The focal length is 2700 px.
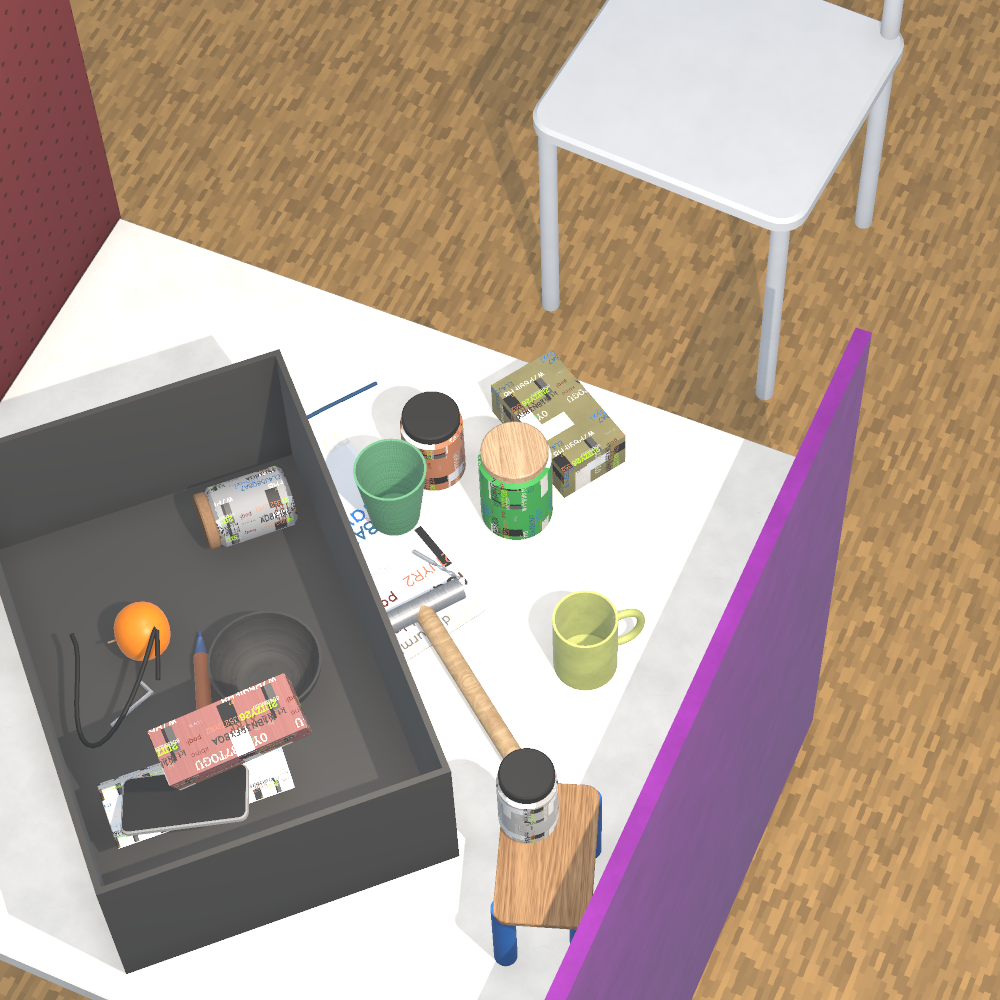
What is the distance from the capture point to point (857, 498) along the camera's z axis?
415.6 centimetres

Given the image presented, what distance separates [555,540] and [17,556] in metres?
0.664

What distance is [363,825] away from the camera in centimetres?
295.5

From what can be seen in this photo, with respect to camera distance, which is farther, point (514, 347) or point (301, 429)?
point (514, 347)

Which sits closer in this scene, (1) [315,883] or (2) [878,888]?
(1) [315,883]

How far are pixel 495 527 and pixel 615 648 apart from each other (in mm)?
242

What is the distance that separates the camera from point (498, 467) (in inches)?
126.79

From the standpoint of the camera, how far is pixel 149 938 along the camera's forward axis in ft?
9.815

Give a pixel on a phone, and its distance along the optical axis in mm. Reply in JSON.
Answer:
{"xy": [184, 805], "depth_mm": 3027}

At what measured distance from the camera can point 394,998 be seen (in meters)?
3.022

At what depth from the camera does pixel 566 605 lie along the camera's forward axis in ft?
10.438

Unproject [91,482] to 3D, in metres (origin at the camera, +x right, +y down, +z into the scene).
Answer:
(-0.498, -0.021, 3.297)

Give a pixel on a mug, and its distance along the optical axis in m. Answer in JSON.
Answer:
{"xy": [589, 638], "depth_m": 3.253}

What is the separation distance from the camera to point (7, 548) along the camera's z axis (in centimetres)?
334.4

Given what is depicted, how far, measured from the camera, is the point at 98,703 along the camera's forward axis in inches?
127.00

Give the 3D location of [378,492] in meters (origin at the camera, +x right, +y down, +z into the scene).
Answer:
(-0.151, -0.009, 3.355)

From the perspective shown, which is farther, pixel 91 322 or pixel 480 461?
pixel 91 322

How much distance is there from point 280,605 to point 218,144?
1.480 m

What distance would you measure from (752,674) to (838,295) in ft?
4.344
